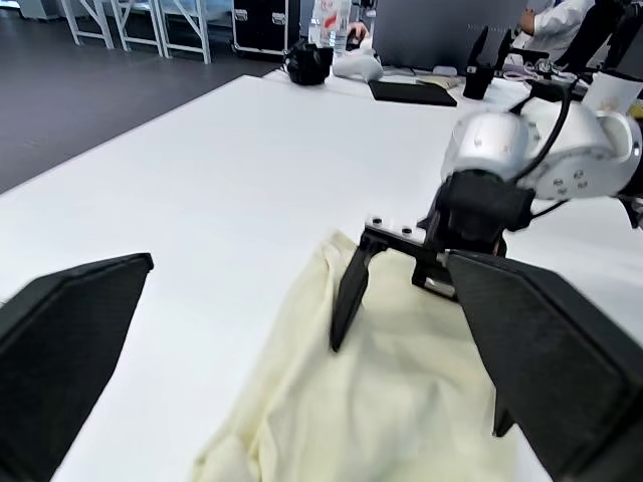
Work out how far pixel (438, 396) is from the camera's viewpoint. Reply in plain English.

I'd estimate 22.1 cm.

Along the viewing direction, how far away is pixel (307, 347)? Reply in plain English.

Somewhere near 24.2 cm.

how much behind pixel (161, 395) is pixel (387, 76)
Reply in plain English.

Something like 80.9 cm.

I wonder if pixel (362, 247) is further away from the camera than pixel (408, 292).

No

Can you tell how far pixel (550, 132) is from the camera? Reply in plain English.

I'd estimate 23.0 cm.

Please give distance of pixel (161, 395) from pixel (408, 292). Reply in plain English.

It comes to 22.3 cm.

